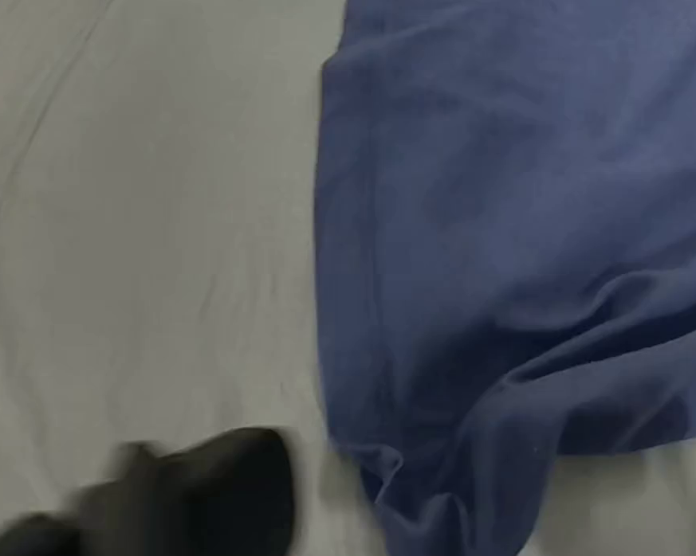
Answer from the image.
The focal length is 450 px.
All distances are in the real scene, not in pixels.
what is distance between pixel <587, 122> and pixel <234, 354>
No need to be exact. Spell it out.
one hundred forty-four millimetres
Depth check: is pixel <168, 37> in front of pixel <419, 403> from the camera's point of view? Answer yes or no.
no
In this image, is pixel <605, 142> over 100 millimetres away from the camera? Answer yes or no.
yes
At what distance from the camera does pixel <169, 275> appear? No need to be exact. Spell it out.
one hundred fifty-three millimetres
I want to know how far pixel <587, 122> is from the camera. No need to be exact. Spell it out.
one hundred thirty-nine millimetres
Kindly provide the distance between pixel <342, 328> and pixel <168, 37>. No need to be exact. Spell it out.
one hundred sixty-two millimetres
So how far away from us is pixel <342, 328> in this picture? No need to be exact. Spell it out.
one hundred thirty-five millimetres
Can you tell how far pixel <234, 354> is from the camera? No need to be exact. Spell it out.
one hundred forty-one millimetres
